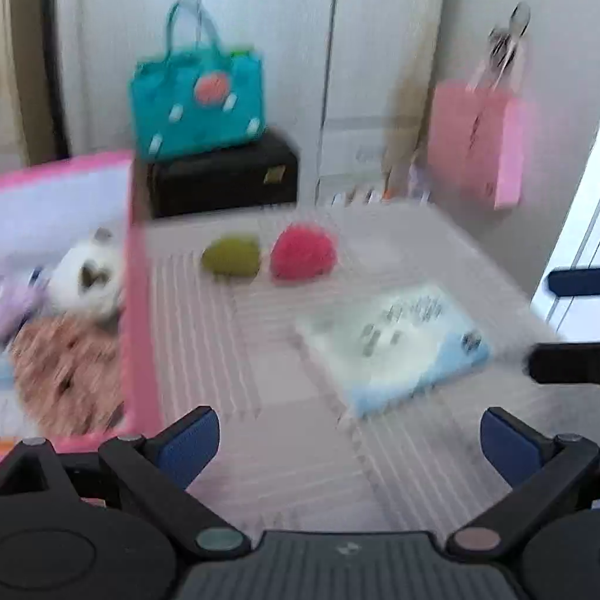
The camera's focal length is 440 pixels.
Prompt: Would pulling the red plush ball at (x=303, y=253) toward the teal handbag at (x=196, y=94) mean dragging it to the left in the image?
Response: Yes

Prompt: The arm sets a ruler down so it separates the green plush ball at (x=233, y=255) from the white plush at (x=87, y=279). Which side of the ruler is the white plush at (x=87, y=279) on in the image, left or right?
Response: Left

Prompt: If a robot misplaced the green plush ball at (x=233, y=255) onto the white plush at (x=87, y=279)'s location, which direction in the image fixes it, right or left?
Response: Right

